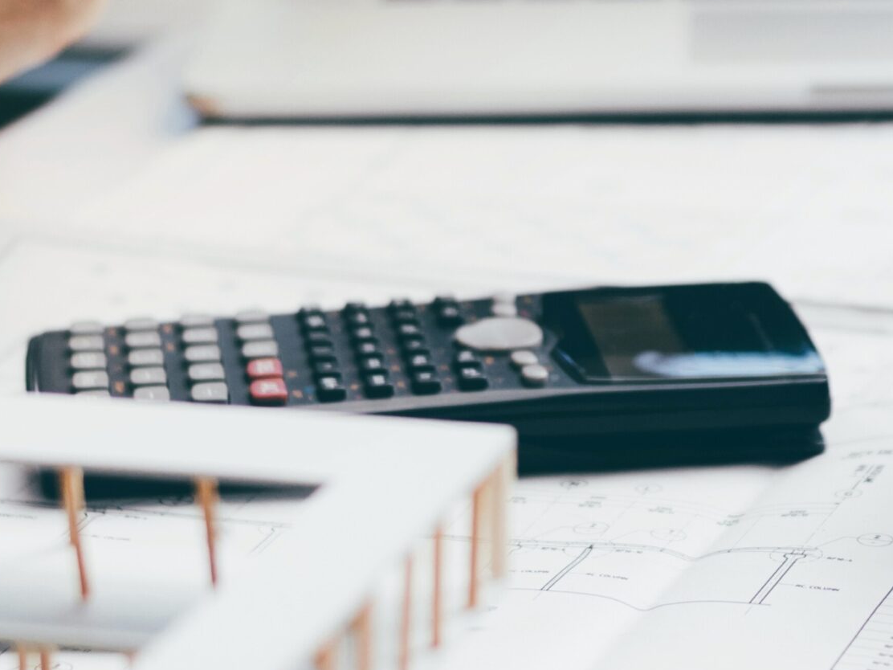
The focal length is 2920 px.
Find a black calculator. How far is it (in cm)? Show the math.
Pixel: (490, 370)
Opposite edges: (27, 352), (823, 383)
Apparent size = √((823 - 27)² + (383 - 352)²) = 797 px
Physical size ≈ 15.7 cm
Depth = focal length · physical size / apparent size = 2920 · 15.7 / 797 = 57.5 cm
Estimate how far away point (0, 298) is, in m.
0.645
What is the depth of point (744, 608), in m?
0.512
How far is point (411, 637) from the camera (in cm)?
41.1
